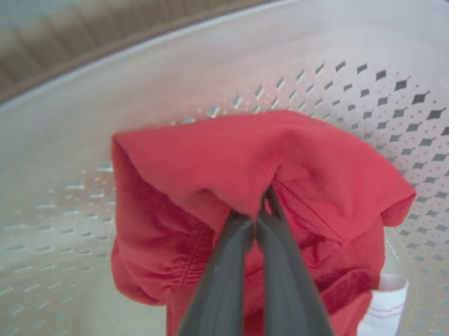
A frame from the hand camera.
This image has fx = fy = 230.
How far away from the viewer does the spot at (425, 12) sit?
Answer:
Approx. 91 millimeters
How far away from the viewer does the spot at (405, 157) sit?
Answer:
Approx. 140 millimeters
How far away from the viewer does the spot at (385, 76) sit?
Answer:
Approx. 119 millimeters
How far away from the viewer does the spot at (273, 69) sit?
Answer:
Approx. 117 millimeters
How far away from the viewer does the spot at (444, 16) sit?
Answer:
Approx. 87 millimeters
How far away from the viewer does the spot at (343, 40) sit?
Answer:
Approx. 111 millimeters
